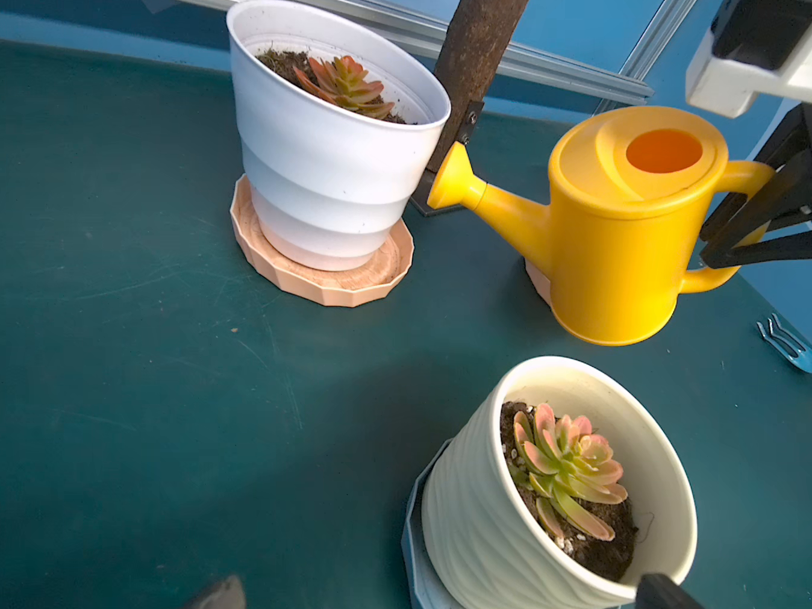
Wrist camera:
Q1. How much space is there between your fingertips and the soil at (603,556)? Tell me briefly.
A1. About 0.119 m.

Q2. find the forward offset of the spout at (519,218) from the fingertips along the tool axis
Tell me briefly.
A2. 0.224 m forward.

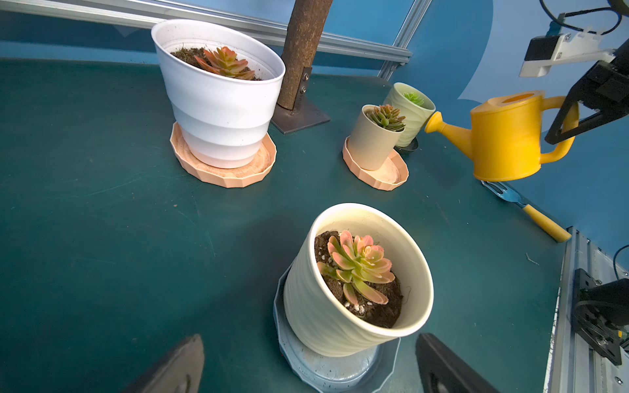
Q3. How much space is there between your fingertips and the yellow watering can? Tell me briefly.
A3. About 0.442 m.

Q4. find the forward offset of the succulent at (359,258) from the fingertips along the tool axis
Tell me briefly.
A4. 0.075 m forward.

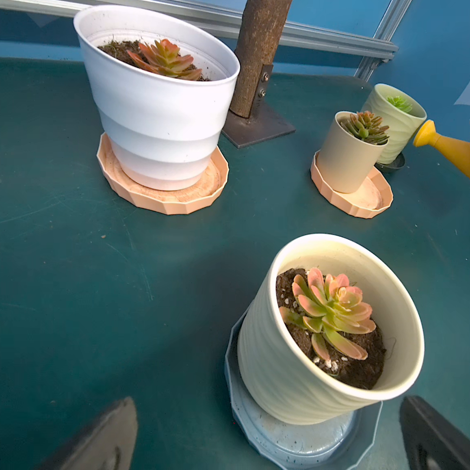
Q5. How much space is there between your fingertips and the soil at (359,374)? Tell me briefly.
A5. About 0.099 m.

Q6. find the forward offset of the succulent at (329,299) from the fingertips along the tool axis
Tell me briefly.
A6. 0.076 m forward.

